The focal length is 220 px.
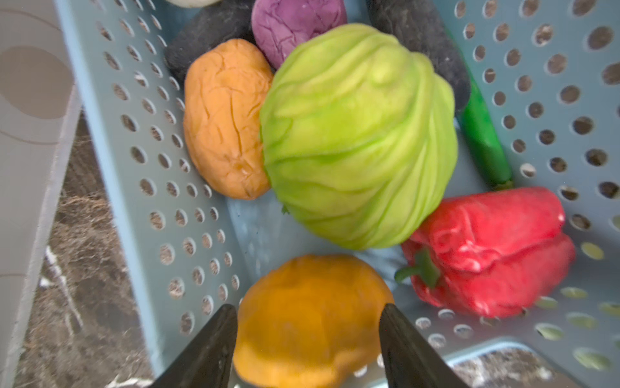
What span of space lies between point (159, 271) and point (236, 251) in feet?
0.203

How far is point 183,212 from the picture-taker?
11.4cm

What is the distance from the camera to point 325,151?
72 mm

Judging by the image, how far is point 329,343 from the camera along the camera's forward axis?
3.60 inches

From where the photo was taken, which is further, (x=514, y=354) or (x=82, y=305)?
(x=82, y=305)

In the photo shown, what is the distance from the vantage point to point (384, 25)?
0.123m

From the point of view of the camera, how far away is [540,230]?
9.6 cm

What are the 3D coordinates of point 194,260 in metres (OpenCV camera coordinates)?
(-0.057, 0.032, 0.110)

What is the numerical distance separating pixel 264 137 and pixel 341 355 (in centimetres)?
9.1

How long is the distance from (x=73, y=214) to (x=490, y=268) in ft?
0.931

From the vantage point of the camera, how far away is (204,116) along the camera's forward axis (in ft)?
0.389

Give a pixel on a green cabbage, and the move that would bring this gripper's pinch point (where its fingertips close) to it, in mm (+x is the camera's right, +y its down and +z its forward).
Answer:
(359, 134), offset (17, -68, -25)

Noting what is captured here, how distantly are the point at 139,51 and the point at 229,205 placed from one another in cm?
9.8

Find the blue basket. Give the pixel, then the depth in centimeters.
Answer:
[118,168], 8.7 centimeters

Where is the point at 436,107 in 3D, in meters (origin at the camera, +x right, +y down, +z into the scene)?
(0.049, -0.031, 0.082)

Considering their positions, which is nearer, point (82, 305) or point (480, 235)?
point (480, 235)

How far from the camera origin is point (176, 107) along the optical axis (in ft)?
0.452

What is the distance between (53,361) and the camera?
0.564 ft

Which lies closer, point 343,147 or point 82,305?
point 343,147

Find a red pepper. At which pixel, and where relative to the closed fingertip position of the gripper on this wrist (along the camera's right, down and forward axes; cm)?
(487, 251), offset (8.0, -2.7, 0.1)
